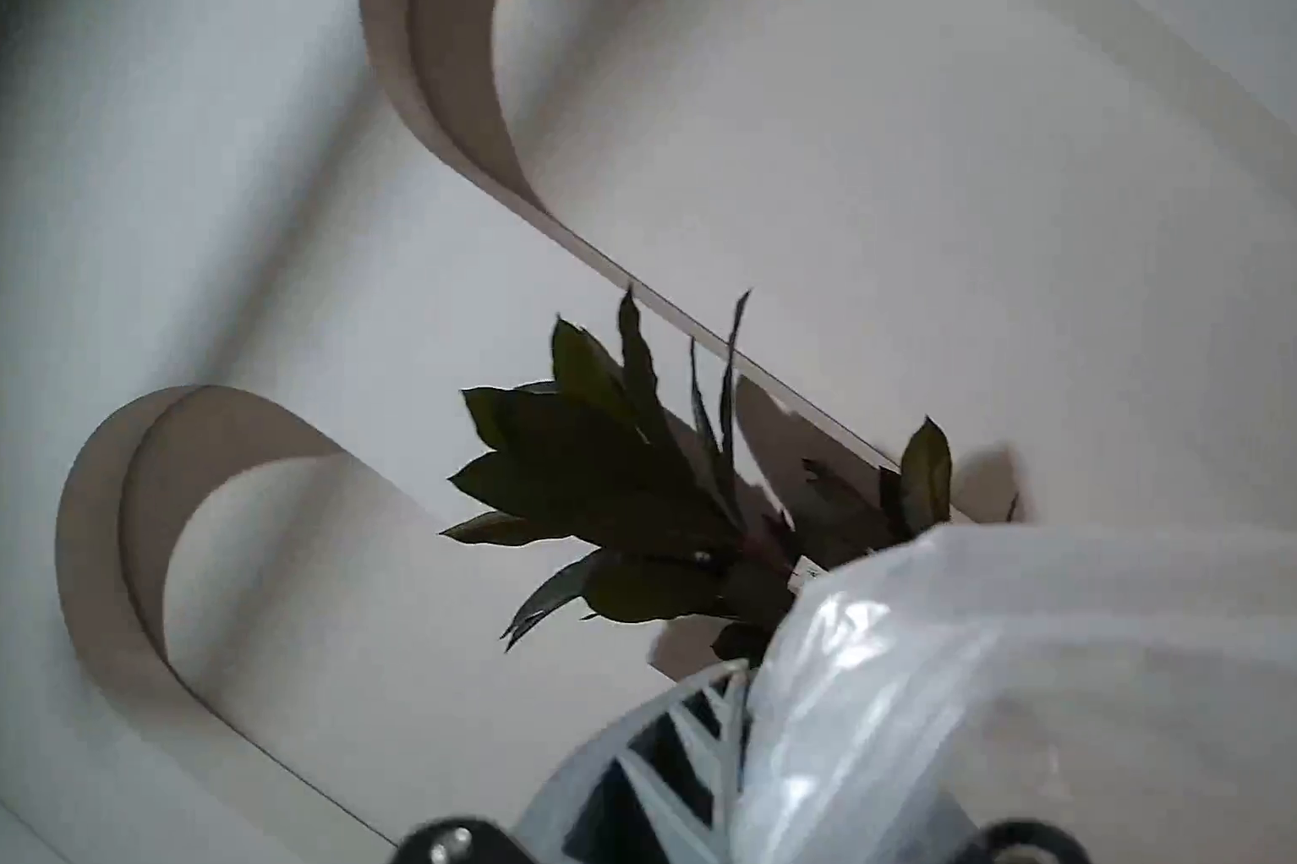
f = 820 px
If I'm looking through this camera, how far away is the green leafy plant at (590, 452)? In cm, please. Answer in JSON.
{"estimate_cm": 100.8}
